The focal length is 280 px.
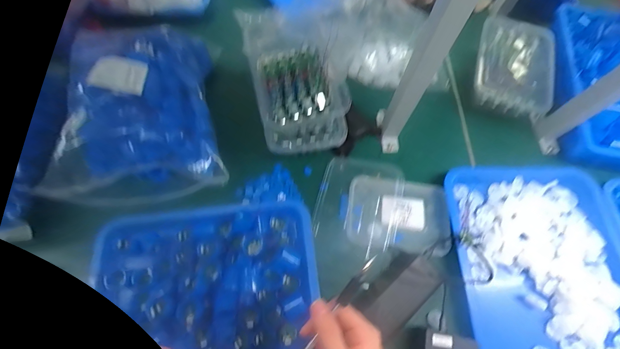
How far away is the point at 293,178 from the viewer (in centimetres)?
50.5

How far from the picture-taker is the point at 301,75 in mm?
480

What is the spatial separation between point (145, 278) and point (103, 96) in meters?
0.292

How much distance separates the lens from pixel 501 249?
44.6cm

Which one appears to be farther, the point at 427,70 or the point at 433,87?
the point at 433,87

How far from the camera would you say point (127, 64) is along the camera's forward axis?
0.446m

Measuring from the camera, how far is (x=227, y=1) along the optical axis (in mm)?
689

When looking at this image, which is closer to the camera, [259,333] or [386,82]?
[259,333]

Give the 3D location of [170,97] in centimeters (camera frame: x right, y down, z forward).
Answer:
(-24.5, -13.5, 49.4)

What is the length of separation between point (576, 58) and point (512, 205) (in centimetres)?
33.1

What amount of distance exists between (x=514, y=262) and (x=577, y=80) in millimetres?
369

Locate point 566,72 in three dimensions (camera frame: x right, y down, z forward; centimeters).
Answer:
(48.6, -19.2, 53.0)

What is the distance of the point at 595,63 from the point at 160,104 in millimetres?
807

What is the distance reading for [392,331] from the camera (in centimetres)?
37.5

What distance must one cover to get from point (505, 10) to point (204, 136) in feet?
2.398

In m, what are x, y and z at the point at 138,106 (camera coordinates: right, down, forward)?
(-0.285, -0.113, 0.467)

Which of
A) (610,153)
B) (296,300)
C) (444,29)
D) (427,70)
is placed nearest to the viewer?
(444,29)

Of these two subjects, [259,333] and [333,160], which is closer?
[259,333]

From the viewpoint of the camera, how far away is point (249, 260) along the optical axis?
0.418 metres

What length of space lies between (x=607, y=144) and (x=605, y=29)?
25.9 centimetres

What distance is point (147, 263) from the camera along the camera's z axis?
42.6 centimetres

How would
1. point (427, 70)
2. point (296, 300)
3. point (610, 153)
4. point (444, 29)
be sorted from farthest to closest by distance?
point (610, 153) → point (296, 300) → point (427, 70) → point (444, 29)

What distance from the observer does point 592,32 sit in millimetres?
563
